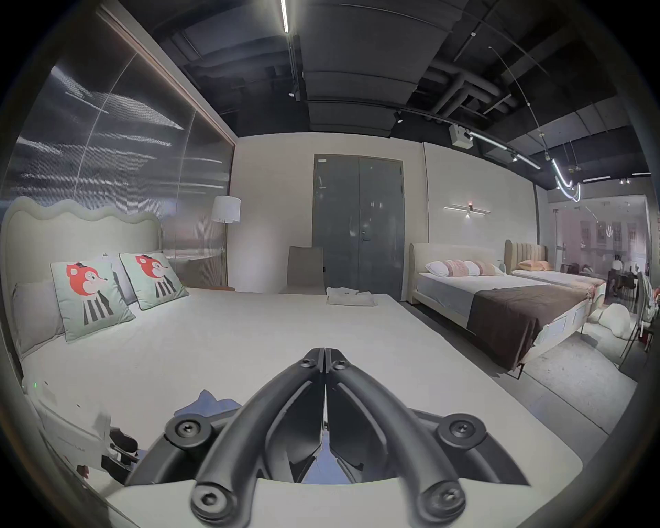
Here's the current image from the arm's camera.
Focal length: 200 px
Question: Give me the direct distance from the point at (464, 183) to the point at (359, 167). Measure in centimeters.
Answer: 203

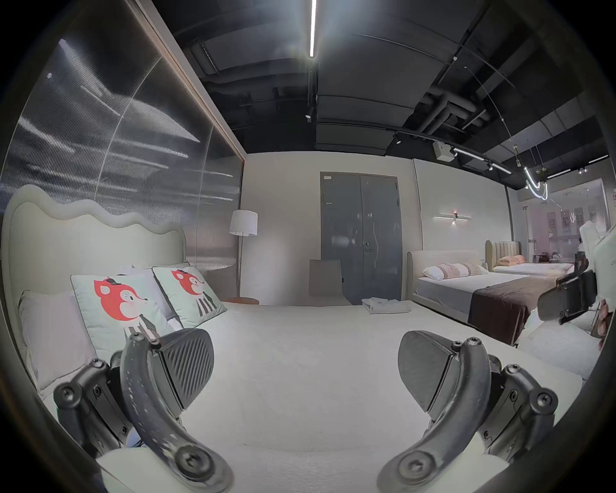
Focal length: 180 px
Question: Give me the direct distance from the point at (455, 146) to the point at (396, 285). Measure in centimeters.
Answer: 276

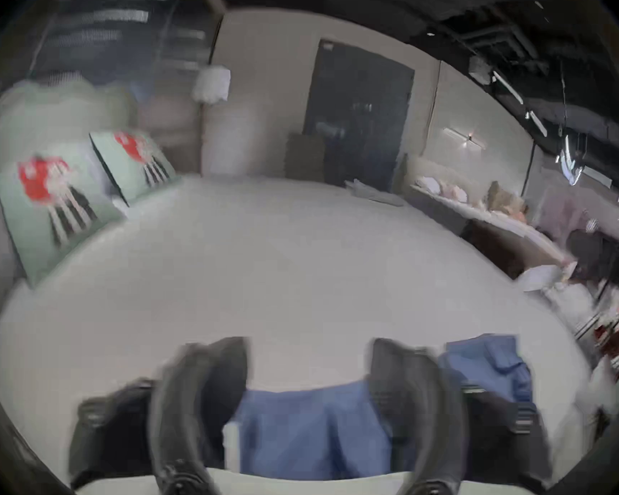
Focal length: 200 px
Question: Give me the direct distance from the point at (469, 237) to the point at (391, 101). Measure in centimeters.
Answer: 217

